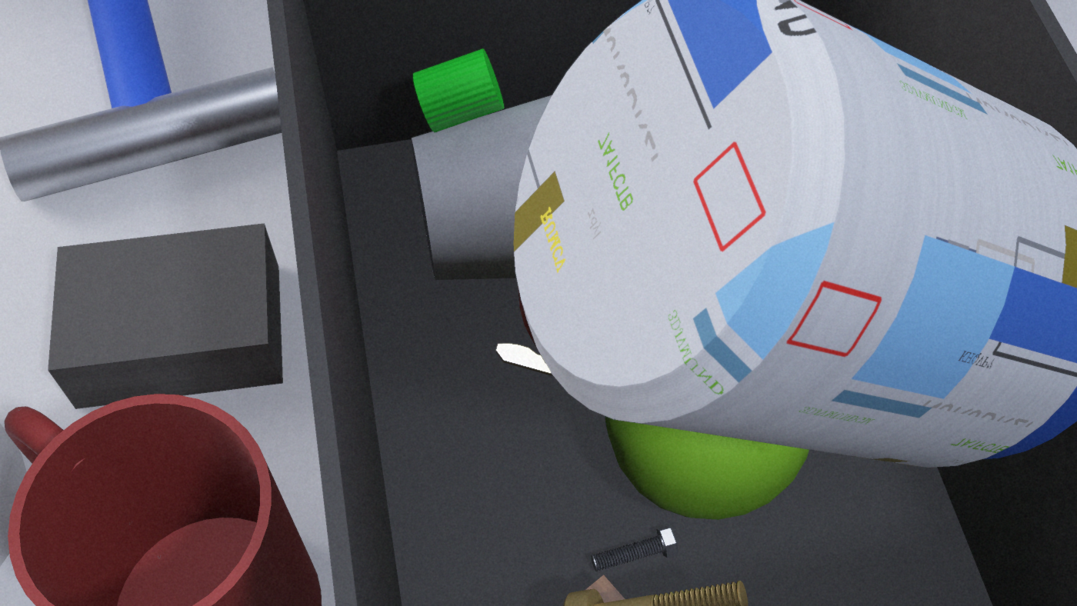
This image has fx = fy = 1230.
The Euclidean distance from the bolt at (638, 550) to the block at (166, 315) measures 184 millimeters.
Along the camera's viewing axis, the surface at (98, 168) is 488 millimeters out.
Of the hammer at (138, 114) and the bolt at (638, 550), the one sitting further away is the hammer.
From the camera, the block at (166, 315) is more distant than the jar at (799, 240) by 235 millimeters.
